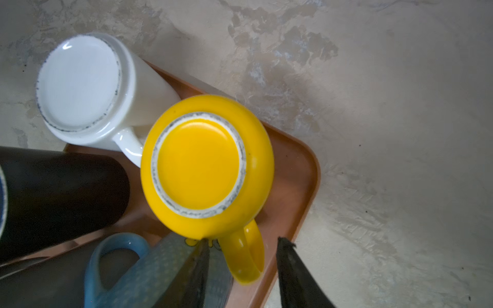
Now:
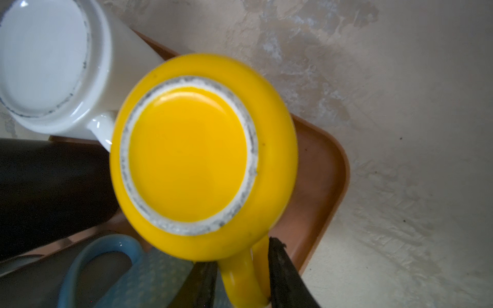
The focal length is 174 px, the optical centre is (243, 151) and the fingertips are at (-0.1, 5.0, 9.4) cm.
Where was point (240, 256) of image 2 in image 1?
[236, 232]
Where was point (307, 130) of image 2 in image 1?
[287, 140]
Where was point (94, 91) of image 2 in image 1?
[121, 112]
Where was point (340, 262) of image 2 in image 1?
[317, 249]
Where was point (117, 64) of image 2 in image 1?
[139, 92]
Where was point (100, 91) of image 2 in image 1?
[125, 111]
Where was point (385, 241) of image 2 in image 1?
[353, 229]
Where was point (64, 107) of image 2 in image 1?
[98, 124]
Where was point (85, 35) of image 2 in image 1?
[117, 71]
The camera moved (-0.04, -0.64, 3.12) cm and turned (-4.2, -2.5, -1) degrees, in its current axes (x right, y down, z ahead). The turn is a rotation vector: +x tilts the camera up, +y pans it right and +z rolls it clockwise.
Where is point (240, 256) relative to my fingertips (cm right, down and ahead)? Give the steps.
In image 1: (236, 232)
Lens distortion: small
With the camera's turn undone = (236, 232) rotated by (4.2, 2.5, 1) degrees = (242, 217)
Parallax in y = 217 - 256 = -39 px
Pixels from centre = 217 - 151 = 66 px
Depth = (focal length * move down - pixels from centre * move ahead) / parallax = (174 * (-0.64) - 66 * 3.12) / (-39) = (-111.36 - 205.92) / (-39) = -317.28 / (-39) = 8.1 cm
Right of the camera: about -0.2 cm
Down from the camera: about 4.6 cm
Offset = (right, down, depth) - fingertips = (-0.2, 4.6, 8.1) - (-0.1, 5.0, 9.4) = (-0.1, -0.4, -1.3) cm
Between the fingers? yes
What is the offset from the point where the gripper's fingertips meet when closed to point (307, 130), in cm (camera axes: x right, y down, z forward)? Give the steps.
In image 1: (287, 140)
Lens distortion: small, but non-square pixels can throw off triangulation
Depth by eye: about 14.4 cm
Right of the camera = (x - centre x) * depth / focal length = (307 - 243) * 14.4 / 174 = 5.3 cm
Down from the camera = (y - centre y) * depth / focal length = (130 - 151) * 14.4 / 174 = -1.7 cm
Offset = (right, down, depth) - fingertips = (5.3, -1.7, 14.4) - (-0.1, 5.0, 9.4) = (5.4, -6.7, 5.0) cm
Between the fingers? no
